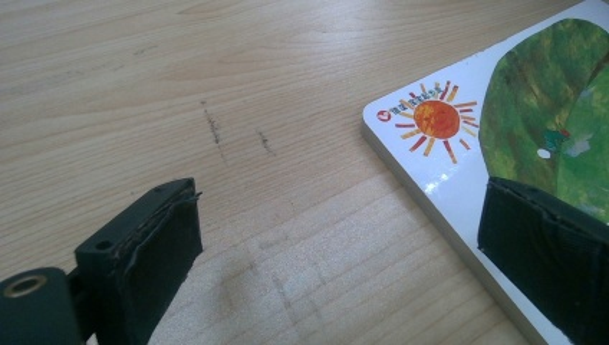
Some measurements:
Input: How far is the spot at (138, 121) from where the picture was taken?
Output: Roughly 0.159 m.
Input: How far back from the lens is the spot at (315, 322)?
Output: Roughly 0.115 m.
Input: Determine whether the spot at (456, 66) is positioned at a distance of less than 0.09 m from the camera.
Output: No.
